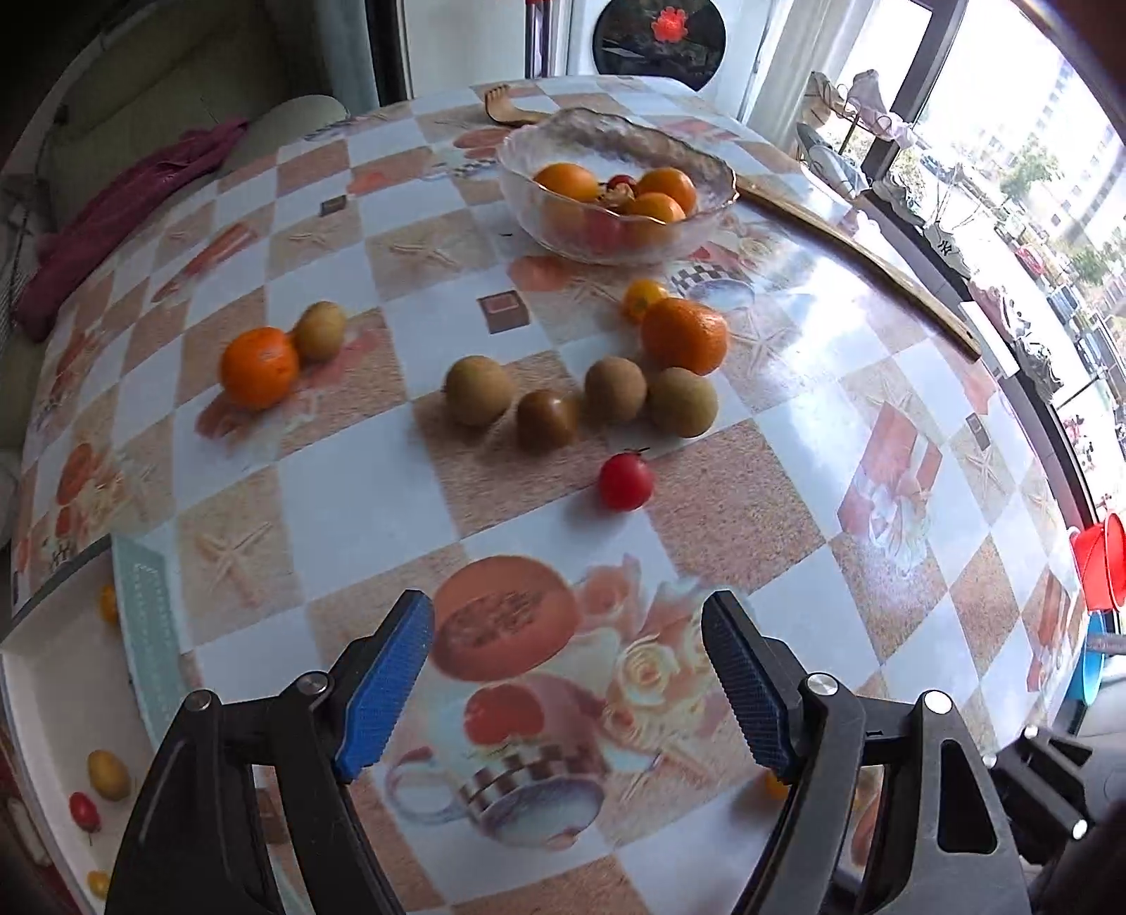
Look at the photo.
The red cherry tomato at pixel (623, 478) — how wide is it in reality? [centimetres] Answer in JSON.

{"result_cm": 2.0}

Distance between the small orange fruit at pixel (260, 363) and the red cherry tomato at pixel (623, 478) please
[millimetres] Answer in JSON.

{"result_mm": 154}

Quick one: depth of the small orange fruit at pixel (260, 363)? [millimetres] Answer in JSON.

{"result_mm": 143}

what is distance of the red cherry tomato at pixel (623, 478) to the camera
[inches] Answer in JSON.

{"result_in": 5.8}

